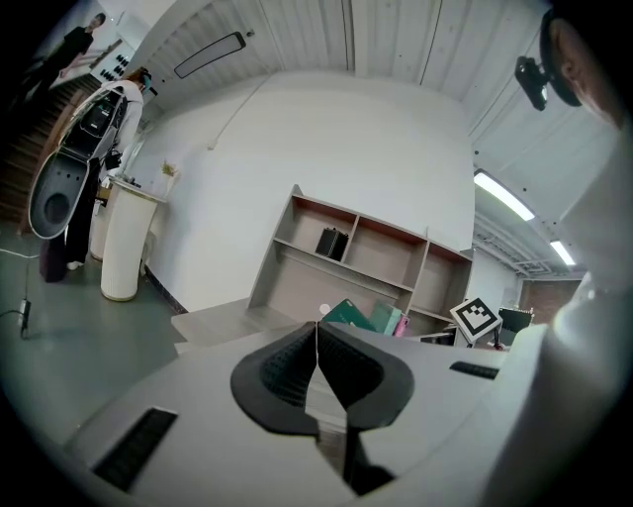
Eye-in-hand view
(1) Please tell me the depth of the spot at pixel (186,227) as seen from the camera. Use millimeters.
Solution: 924 millimeters
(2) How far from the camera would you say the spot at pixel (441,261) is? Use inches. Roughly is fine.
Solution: 24 inches
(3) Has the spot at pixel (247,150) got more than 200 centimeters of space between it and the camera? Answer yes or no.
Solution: No
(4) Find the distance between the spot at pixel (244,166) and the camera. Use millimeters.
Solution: 886 millimeters
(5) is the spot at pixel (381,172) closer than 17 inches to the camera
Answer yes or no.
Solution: No
